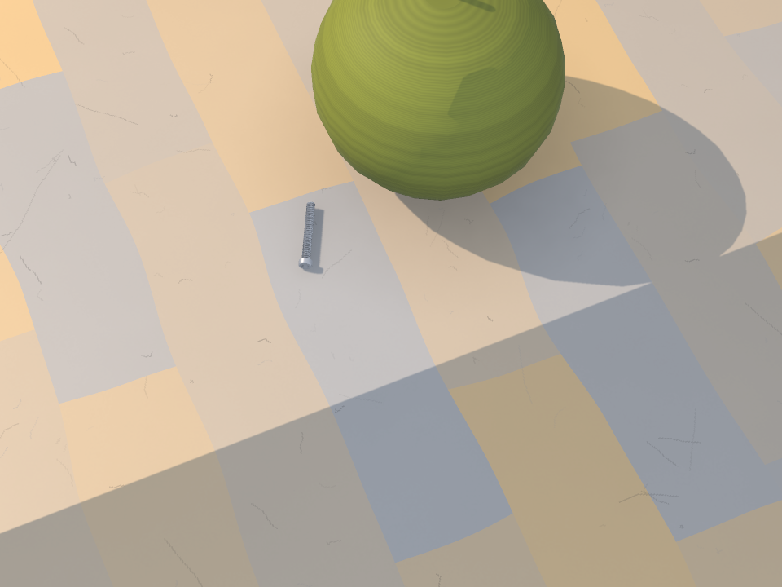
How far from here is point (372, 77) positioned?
1.185 ft

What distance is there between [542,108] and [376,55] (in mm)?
55

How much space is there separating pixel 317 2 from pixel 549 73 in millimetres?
124

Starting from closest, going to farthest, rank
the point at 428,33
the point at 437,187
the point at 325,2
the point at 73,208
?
the point at 428,33, the point at 437,187, the point at 73,208, the point at 325,2

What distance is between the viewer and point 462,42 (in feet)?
1.169

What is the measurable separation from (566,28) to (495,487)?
7.24 inches

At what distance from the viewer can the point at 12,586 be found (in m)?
0.353

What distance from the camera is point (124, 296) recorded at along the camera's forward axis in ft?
1.309

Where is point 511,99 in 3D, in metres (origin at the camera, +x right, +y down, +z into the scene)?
(0.036, -0.058, 0.363)

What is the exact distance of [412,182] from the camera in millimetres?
379

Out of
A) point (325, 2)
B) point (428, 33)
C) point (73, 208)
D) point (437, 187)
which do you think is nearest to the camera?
point (428, 33)

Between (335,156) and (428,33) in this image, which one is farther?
(335,156)

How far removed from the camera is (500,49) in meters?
0.359

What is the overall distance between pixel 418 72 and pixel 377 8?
25 mm

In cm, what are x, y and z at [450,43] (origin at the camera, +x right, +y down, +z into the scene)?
(1.7, -7.4, 35.6)

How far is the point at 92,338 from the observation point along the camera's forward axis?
0.391 metres

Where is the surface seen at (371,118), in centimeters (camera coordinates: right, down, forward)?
(-0.6, -5.3, 36.6)

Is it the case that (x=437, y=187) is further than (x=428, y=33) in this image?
Yes

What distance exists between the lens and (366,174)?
0.392 metres

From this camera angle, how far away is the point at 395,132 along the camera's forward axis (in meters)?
0.365

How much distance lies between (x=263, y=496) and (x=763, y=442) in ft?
0.512

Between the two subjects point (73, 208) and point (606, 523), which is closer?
point (606, 523)

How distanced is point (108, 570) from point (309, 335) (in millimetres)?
96
